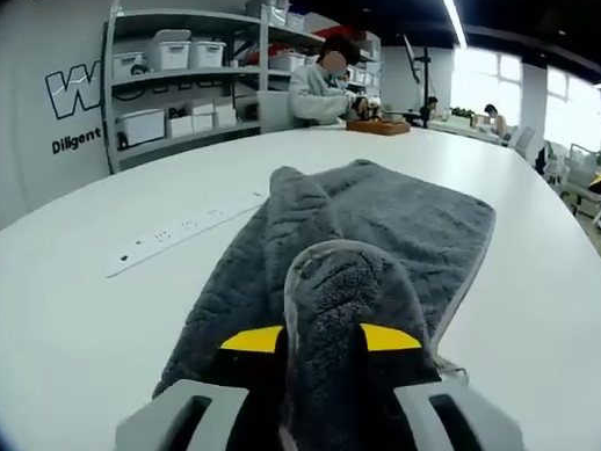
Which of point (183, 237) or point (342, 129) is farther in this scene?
point (342, 129)

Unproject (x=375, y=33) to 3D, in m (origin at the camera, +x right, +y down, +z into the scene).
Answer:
(1.552, -4.190, 3.951)

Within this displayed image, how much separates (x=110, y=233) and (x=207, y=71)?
1903 millimetres

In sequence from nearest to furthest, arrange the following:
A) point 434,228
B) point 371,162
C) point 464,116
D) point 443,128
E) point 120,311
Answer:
point 120,311 < point 434,228 < point 371,162 < point 443,128 < point 464,116

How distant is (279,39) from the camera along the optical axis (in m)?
2.465

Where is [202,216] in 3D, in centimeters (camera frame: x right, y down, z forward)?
(-14.1, -1.3, 33.5)

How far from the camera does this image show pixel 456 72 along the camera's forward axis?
3.958 meters

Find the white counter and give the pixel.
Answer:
[69, 324]

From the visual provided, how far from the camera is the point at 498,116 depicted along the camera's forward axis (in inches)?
113.82

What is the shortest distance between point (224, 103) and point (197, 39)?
88.0 centimetres

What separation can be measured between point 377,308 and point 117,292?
0.237m

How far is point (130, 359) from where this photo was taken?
0.130m

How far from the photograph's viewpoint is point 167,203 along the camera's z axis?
384 mm

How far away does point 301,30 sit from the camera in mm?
2301

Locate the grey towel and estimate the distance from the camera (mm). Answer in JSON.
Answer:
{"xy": [405, 219], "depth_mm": 294}

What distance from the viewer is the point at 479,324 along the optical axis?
0.486 feet

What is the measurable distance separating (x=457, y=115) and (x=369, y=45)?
226.6 cm

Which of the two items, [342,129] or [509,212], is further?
[342,129]

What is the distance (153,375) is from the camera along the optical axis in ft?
0.405

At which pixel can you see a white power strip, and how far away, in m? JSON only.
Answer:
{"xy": [179, 237], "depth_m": 0.283}
